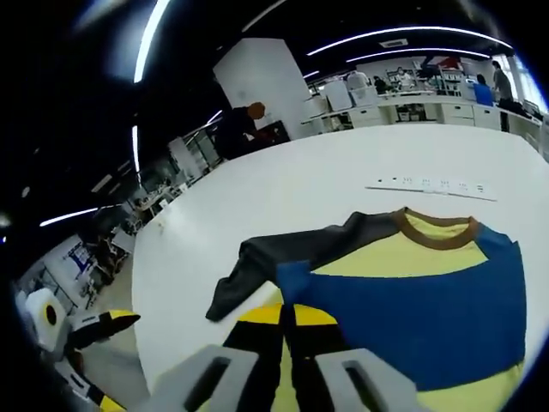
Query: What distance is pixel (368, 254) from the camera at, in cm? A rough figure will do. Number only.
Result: 22
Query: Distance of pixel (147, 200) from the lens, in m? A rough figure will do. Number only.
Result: 4.05
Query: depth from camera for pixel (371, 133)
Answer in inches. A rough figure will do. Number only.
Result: 26
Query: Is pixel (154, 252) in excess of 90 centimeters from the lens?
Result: no
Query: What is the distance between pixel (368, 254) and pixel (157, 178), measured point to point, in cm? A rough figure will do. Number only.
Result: 619
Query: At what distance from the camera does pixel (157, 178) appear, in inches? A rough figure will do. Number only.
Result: 182
